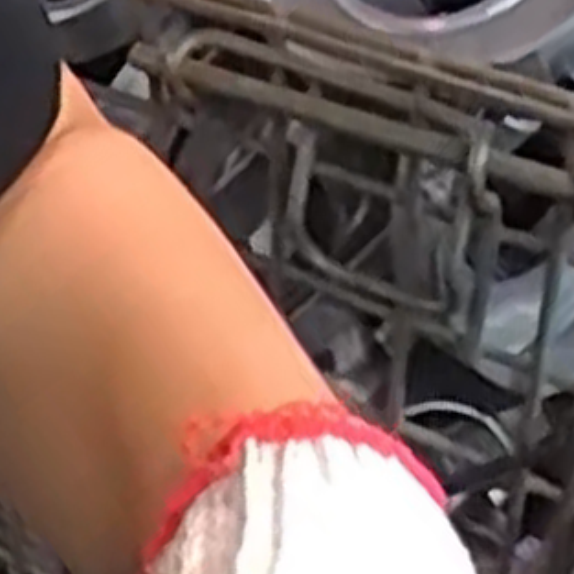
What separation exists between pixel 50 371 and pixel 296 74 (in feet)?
0.67

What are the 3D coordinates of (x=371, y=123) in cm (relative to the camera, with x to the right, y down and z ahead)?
(2.6, -5.1, 44.0)

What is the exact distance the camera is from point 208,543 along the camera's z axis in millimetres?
203

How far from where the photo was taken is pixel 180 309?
0.28 metres

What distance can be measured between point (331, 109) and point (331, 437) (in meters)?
0.25

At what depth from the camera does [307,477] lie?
20.8cm

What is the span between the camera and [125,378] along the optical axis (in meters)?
0.26

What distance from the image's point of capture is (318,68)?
0.45 metres

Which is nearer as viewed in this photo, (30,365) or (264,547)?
(264,547)

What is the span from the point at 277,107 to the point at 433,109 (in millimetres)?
58

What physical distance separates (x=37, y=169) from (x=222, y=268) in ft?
0.16

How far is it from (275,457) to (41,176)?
0.12 m

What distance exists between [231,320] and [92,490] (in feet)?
0.14

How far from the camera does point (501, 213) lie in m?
0.44

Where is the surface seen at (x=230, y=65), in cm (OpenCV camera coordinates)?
(-1.9, -7.3, 46.3)

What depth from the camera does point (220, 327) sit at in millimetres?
272

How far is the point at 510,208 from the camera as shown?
43.9 centimetres

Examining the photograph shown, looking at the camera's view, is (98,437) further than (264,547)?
Yes

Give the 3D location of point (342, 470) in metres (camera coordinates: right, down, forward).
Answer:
(0.008, 0.027, 0.209)

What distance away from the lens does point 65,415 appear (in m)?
0.27
